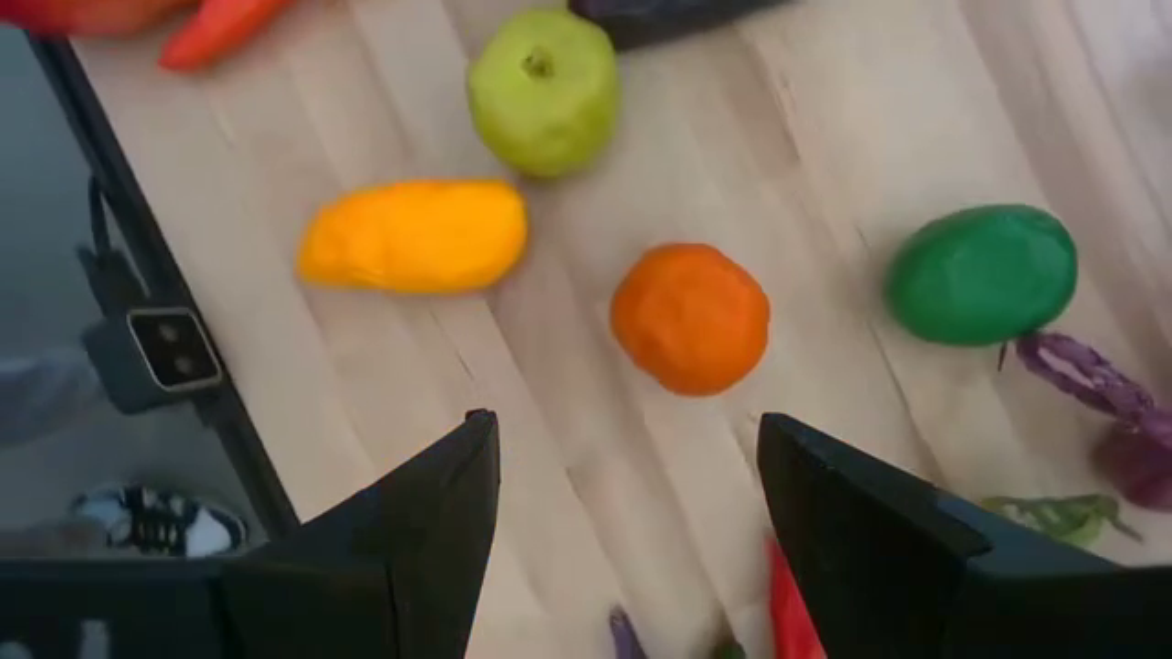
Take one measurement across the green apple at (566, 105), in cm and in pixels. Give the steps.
Real size: about 6.8 cm
Edges: (488, 47), (610, 138)
Size in pixels = sqrt((610 - 488)^2 + (138 - 47)^2) = 152 px
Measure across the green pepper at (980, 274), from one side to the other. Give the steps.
Real size: about 6.4 cm
Edges: (980, 207), (980, 345)
Size in pixels = 345 - 207 = 138 px
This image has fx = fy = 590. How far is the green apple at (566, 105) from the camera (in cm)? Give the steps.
Distance = focal length * real size / size in pixels = 590 * 6.8 / 152 = 26.4 cm
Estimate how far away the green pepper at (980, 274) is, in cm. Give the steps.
Distance = focal length * real size / size in pixels = 590 * 6.4 / 138 = 27.4 cm
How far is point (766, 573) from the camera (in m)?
0.328
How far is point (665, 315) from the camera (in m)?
0.260
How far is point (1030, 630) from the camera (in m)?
0.050
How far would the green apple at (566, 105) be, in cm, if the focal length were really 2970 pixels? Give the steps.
Distance = focal length * real size / size in pixels = 2970 * 6.8 / 152 = 132.9 cm
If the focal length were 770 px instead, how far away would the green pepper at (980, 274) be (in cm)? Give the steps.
Distance = focal length * real size / size in pixels = 770 * 6.4 / 138 = 35.7 cm
